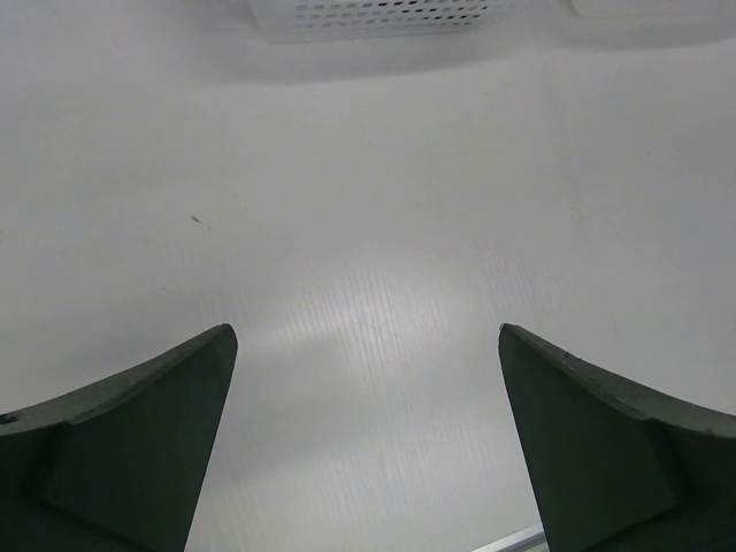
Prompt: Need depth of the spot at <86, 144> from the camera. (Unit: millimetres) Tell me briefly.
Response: That's 302 millimetres.

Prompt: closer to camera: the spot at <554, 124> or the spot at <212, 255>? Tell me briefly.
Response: The nearer one is the spot at <212, 255>.

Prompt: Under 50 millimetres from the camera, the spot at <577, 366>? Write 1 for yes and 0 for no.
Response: 0

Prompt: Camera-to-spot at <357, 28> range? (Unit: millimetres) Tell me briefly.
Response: Roughly 325 millimetres.

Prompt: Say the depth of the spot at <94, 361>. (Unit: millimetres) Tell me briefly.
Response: 290 millimetres, roughly.

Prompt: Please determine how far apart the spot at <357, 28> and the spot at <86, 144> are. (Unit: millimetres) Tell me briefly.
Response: About 204 millimetres apart.

